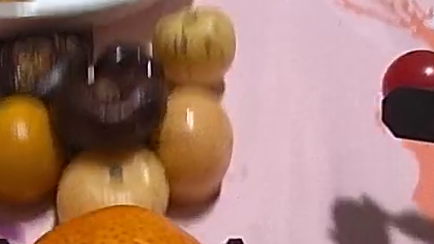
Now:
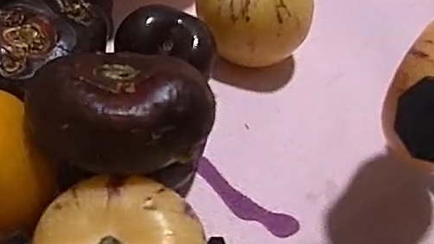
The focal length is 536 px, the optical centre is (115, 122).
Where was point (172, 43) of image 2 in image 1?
[132, 68]
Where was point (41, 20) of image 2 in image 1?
[44, 52]
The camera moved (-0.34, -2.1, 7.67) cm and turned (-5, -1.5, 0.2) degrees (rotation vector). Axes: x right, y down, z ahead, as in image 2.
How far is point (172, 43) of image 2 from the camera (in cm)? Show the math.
In image 1: (132, 68)
Lens distortion: small
Corrected for the turn = (132, 68) rotated by (5, 1.5, -0.2) degrees = (146, 20)
Parallax in x = 146 - 172 = -26 px
Pixels from centre = 146 - 115 = 31 px
Depth = (focal length * move right - pixels from centre * move ahead) / parallax = (536 * (-0.34) - 31 * 7.67) / (-26) = (-182.24 - 237.77) / (-26) = -420.01 / (-26) = 16.2 cm
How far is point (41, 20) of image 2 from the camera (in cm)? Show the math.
In image 1: (44, 52)
Lens distortion: small
Corrected for the turn = (44, 52) rotated by (5, 1.5, -0.2) degrees = (57, 4)
Parallax in x = 57 - 41 = 16 px
Pixels from centre = 57 - 115 = -58 px
Depth = (focal length * move right - pixels from centre * move ahead) / parallax = (536 * (-0.34) - (-58) * 7.67) / 16 = (-182.24 - (-444.86)) / 16 = 262.62 / 16 = 16.4 cm
